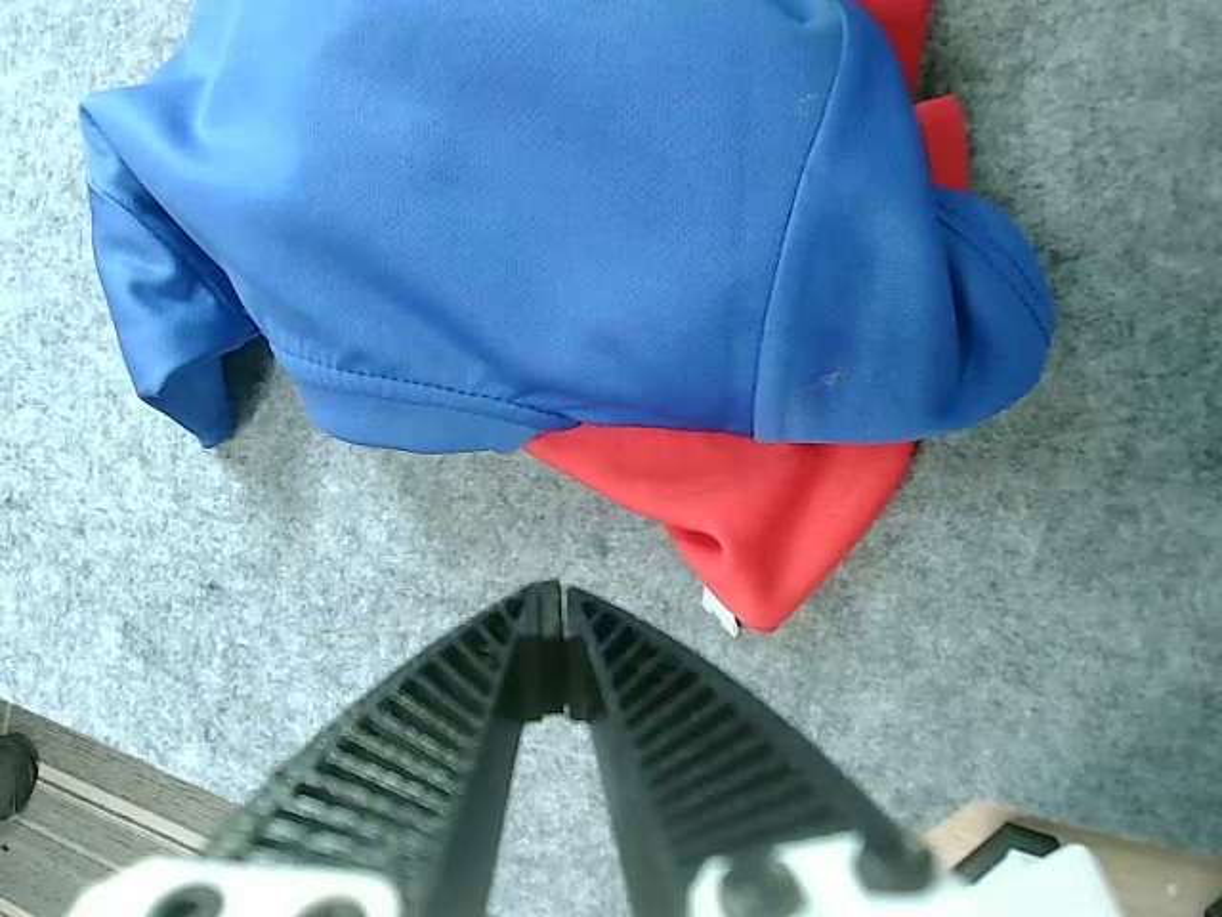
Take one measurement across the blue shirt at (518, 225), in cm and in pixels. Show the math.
True size: about 26.8 cm
Opposite edges: (94, 225), (1012, 225)
Size in pixels = 1012 - 94 = 918 px
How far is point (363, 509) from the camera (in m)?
0.307
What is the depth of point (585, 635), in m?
0.114
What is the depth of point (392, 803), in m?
0.084
